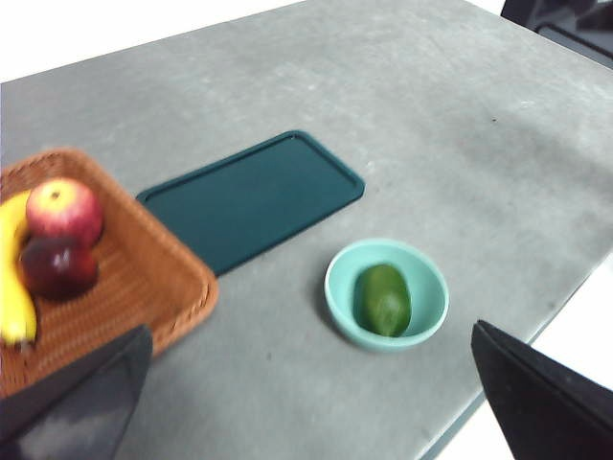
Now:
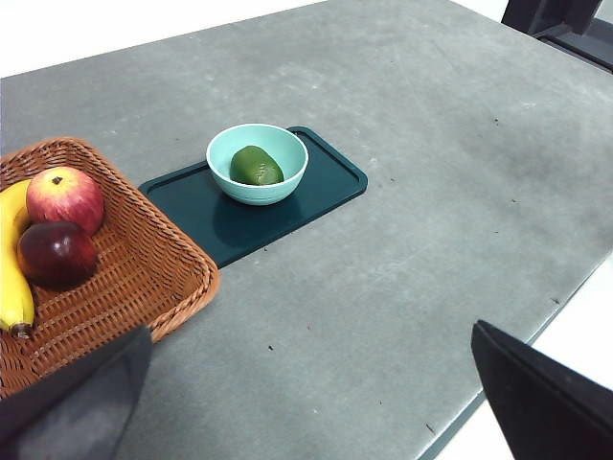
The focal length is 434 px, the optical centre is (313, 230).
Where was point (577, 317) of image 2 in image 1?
[571, 322]
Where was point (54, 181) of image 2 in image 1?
[52, 196]
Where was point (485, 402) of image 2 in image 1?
[482, 405]
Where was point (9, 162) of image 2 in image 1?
[8, 175]
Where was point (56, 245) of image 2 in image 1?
[56, 260]
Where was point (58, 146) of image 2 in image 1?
[55, 158]
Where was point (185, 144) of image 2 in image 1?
[183, 149]
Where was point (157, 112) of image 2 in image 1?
[154, 117]
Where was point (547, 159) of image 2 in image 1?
[544, 160]
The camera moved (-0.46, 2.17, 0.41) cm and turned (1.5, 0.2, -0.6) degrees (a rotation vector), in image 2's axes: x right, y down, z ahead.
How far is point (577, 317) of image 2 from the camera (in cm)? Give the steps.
Match in image 1: (571, 322)
Lens distortion: small
Corrected for the turn = (571, 322) rotated by (-1.5, -0.2, 0.6) degrees = (569, 336)
Disparity in y = 336 - 317 = 19 px
Pixels from centre = 336 - 230 = 106 px
Depth = (focal length * move down - pixels from centre * move ahead) / disparity = (434 * 2.17 - 106 * 0.41) / 19 = (941.78 - 43.46) / 19 = 898.32 / 19 = 47.3 cm
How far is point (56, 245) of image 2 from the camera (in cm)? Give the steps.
Match in image 1: (56, 260)
Lens distortion: small
Corrected for the turn = (56, 260) rotated by (-1.5, -0.2, 0.6) degrees = (53, 269)
Disparity in y = 269 - 245 = 24 px
Pixels from centre = 269 - 230 = 39 px
Depth = (focal length * move down - pixels from centre * move ahead) / disparity = (434 * 2.17 - 39 * 0.41) / 24 = (941.78 - 15.99) / 24 = 925.79 / 24 = 38.6 cm
